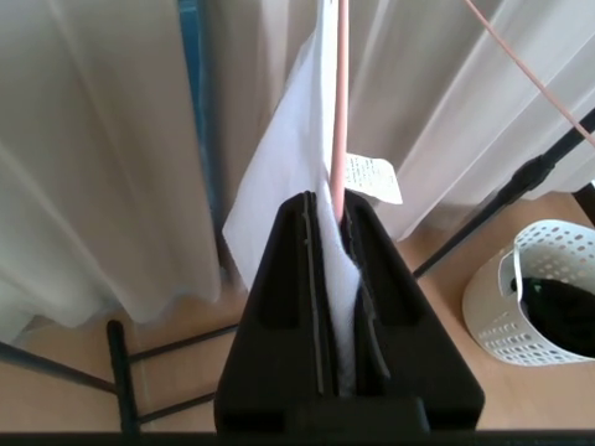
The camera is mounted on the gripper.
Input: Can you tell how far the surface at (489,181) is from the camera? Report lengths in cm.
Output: Roughly 118.9 cm.
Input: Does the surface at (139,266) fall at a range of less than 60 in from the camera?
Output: Yep.
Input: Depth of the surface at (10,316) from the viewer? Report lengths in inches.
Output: Roughly 40.8 in.
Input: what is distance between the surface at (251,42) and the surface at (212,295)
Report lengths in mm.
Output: Roughly 872 mm.
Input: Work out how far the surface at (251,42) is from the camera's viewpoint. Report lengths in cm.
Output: Roughly 50.6 cm.
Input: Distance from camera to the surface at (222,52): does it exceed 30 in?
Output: Nope.
